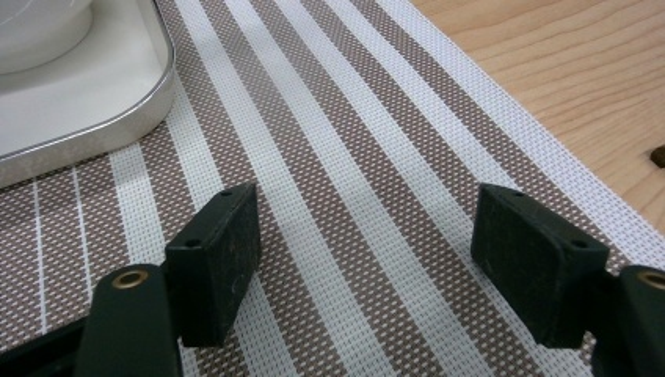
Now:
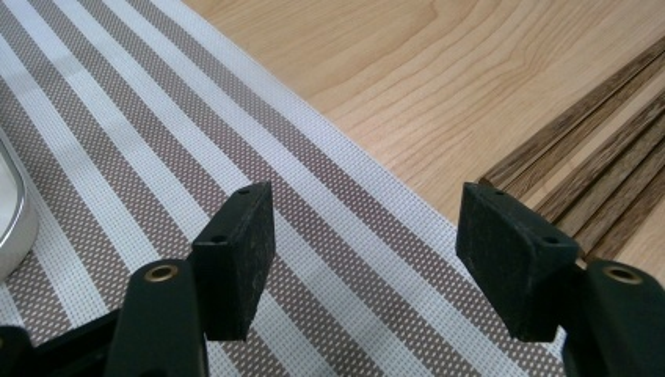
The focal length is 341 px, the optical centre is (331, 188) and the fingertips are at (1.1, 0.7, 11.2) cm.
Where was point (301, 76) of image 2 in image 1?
[445, 12]
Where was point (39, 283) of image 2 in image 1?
[167, 150]
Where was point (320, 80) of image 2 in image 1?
[466, 20]
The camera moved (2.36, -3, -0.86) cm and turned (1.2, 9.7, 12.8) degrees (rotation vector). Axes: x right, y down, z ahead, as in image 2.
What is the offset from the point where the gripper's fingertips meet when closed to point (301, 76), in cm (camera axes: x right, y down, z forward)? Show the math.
In image 1: (445, 12)
Lens distortion: small
Corrected for the turn = (445, 12) rotated by (-1.2, -9.7, -12.8) degrees = (345, 12)
Parallax in y = 12 - 76 = -64 px
Pixels from centre = 12 - 188 = -176 px
Depth = (focal length × move down - pixels from centre × move ahead) / parallax = (341 × (-3) - (-176) × (-0.86)) / (-64) = (-1023 - 151.36) / (-64) = -1174.36 / (-64) = 18.3 cm
Right of the camera = (x - centre x) × depth / focal length = (301 - 331) × 18.3 / 341 = -1.6 cm
Down from the camera = (y - centre y) × depth / focal length = (76 - 188) × 18.3 / 341 = -6.0 cm
Offset = (right, down, depth) - fingertips = (-1.6, -6.0, 18.3) - (1.1, 0.7, 11.2) = (-2.7, -6.7, 7.1) cm
Between the fingers? no
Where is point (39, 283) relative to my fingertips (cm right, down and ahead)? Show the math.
In image 1: (167, 150)
Lens distortion: small
Corrected for the turn = (167, 150) rotated by (-1.2, -9.7, -12.8) degrees = (85, 202)
Parallax in y = 202 - 283 = -81 px
Pixels from centre = 202 - 188 = 14 px
Depth = (focal length × move down - pixels from centre × move ahead) / parallax = (341 × (-3) - 14 × (-0.86)) / (-81) = (-1023 - (-12.04)) / (-81) = -1010.96 / (-81) = 12.5 cm
Right of the camera = (x - centre x) × depth / focal length = (39 - 331) × 12.5 / 341 = -10.7 cm
Down from the camera = (y - centre y) × depth / focal length = (283 - 188) × 12.5 / 341 = 3.5 cm
Offset = (right, down, depth) - fingertips = (-10.7, 3.5, 12.5) - (1.1, 0.7, 11.2) = (-11.8, 2.8, 1.3) cm
Between the fingers? no
